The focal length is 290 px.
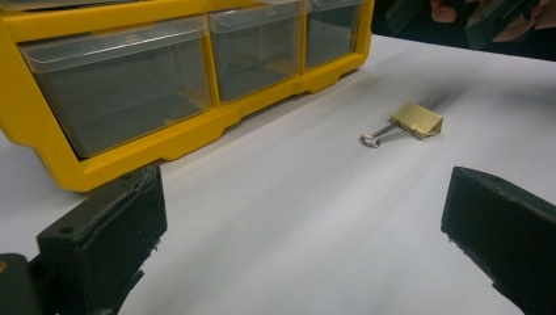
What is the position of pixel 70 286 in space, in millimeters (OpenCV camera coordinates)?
(-43, 27, 59)

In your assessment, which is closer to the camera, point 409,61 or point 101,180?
point 101,180

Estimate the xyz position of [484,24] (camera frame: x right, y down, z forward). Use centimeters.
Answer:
(15.4, -9.9, 21.0)

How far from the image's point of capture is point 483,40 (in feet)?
0.71

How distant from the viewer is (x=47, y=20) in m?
0.15

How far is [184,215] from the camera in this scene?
0.20m

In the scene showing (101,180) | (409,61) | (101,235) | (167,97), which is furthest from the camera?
(409,61)

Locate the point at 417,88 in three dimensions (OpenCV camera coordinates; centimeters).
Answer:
(17.9, -8.9, 36.3)

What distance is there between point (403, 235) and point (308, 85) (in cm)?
21.2

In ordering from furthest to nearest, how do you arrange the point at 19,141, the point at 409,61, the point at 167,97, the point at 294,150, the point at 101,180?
the point at 409,61
the point at 294,150
the point at 167,97
the point at 101,180
the point at 19,141

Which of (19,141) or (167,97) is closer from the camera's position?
(19,141)

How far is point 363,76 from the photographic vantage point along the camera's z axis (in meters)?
0.40

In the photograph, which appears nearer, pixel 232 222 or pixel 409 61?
pixel 232 222

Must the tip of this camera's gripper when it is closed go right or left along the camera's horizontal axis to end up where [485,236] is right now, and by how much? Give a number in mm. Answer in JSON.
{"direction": "right", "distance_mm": 37}

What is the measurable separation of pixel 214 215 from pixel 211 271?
4.2cm

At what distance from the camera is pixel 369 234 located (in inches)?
7.27

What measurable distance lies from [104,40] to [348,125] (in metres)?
0.22

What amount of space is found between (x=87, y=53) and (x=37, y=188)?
4.90 inches

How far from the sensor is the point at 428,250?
174 millimetres

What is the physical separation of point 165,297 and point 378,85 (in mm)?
337

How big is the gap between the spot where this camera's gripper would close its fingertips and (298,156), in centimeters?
13.8

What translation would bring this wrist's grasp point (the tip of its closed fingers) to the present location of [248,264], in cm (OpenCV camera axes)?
(-2.7, 5.6, 5.4)

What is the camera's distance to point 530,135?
10.83 inches

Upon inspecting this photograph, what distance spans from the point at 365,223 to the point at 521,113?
0.26 m

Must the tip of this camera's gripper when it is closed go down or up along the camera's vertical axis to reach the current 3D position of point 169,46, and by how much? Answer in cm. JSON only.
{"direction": "up", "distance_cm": 9.0}

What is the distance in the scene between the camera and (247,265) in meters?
0.17

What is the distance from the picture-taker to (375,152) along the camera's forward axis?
25.4cm
